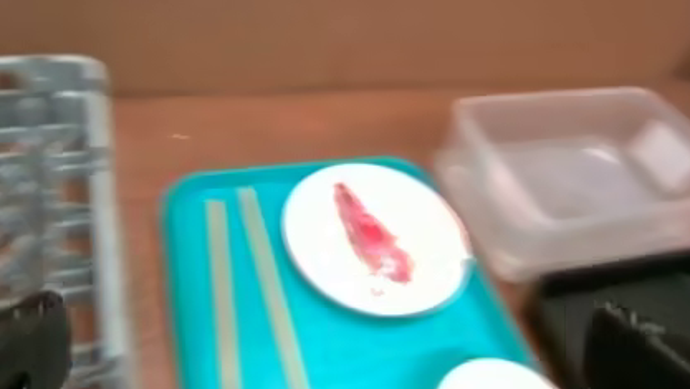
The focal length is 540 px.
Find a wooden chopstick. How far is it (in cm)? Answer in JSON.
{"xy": [282, 321], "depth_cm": 48.0}
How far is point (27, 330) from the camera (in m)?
0.08
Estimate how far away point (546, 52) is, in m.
0.84
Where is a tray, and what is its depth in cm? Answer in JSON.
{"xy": [378, 360], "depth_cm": 47.4}
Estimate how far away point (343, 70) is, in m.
0.74
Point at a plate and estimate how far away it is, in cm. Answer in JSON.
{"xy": [402, 202], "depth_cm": 60.4}
